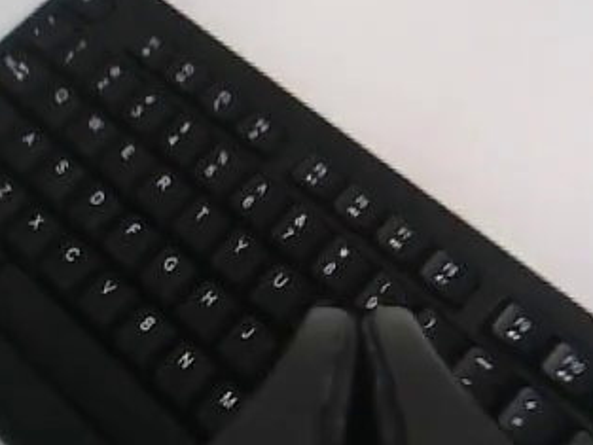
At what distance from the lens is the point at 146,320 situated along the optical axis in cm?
30.6

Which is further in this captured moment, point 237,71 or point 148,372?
point 237,71

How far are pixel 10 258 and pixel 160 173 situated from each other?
0.187ft

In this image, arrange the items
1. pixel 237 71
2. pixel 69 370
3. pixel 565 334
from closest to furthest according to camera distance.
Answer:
pixel 565 334 → pixel 69 370 → pixel 237 71

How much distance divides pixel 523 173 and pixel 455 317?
7.2 centimetres

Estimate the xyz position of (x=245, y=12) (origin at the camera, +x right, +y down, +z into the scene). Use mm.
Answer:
(-21, -86, 380)

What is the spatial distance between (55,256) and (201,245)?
0.050 meters

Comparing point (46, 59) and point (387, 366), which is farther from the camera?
point (46, 59)

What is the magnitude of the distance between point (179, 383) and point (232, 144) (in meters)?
0.085

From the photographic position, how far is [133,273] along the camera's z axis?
0.314 meters

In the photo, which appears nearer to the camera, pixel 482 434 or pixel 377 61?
pixel 482 434

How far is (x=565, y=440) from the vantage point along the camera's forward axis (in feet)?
0.886

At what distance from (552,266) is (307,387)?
241 mm

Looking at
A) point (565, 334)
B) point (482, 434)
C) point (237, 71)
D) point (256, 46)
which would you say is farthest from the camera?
point (256, 46)

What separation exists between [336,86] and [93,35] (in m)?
0.095

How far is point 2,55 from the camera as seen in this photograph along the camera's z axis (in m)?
0.361

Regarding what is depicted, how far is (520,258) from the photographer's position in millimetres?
322

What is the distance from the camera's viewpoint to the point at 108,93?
1.129 feet

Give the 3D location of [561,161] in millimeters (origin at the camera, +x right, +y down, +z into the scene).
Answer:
(97, -22, 336)

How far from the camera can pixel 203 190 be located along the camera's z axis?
323 mm

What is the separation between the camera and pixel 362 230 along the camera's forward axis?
307 millimetres

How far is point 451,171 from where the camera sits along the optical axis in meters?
0.339

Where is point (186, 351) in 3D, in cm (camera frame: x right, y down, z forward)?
(-3.4, 4.0, 30.0)
